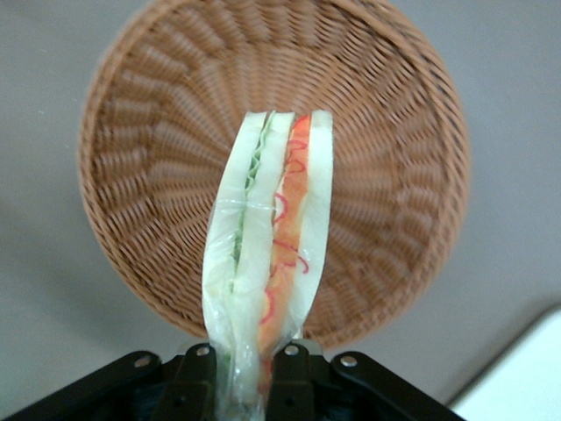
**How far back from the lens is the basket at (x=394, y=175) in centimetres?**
28

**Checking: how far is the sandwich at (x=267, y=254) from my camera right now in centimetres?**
13

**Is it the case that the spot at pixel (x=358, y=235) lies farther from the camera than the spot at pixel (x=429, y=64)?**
Yes

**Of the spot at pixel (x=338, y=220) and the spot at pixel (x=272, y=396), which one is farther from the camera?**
spot at pixel (x=338, y=220)

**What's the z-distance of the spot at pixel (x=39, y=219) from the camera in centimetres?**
34

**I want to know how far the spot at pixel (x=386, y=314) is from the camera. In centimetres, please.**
27

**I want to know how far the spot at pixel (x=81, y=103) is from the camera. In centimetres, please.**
31

